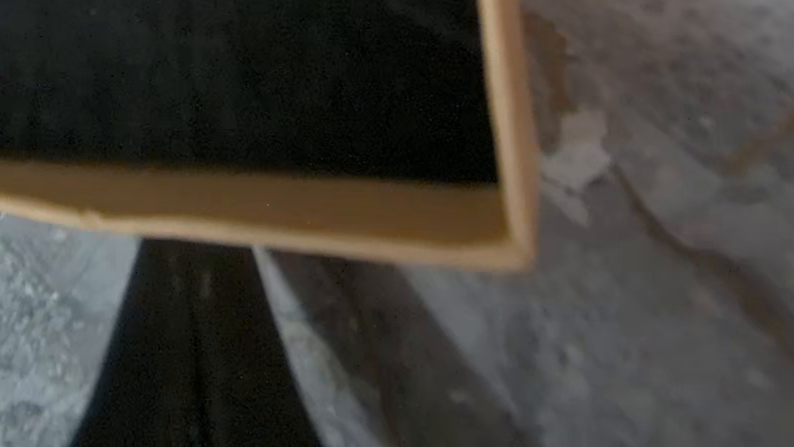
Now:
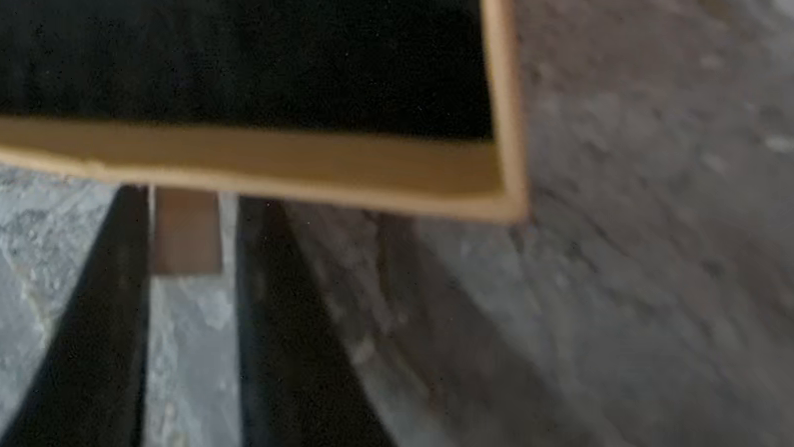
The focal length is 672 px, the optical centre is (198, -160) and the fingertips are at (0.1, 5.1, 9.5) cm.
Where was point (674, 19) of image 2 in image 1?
[717, 324]
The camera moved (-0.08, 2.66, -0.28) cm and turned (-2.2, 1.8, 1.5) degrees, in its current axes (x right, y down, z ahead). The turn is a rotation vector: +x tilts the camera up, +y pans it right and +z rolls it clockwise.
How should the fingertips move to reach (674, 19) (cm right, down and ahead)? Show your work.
Match in image 1: (717, 324)
Lens distortion: small
With the camera's turn undone = (717, 324) rotated by (2.2, -1.8, -1.5) degrees = (683, 263)
Shift in y = 263 - 19 = 244 px
Pixels from centre = 263 - (-160) = 423 px
Depth = (focal length × move down - pixels from centre × move ahead) / shift = (672 × 2.66 - 423 × (-0.28)) / 244 = (1787.52 - (-118.44)) / 244 = 1905.96 / 244 = 7.8 cm
Right of the camera = (x - centre x) × depth / focal length = (674 - 198) × 7.8 / 672 = 5.5 cm
Down from the camera = (y - centre y) × depth / focal length = (19 - (-160)) × 7.8 / 672 = 2.1 cm
From the fingertips = (right, down, depth) - fingertips = (5.5, 2.1, 7.8) - (0.1, 5.1, 9.5) = (5.4, -3.0, -1.7) cm
If I closed now, would that point be between the fingertips? no
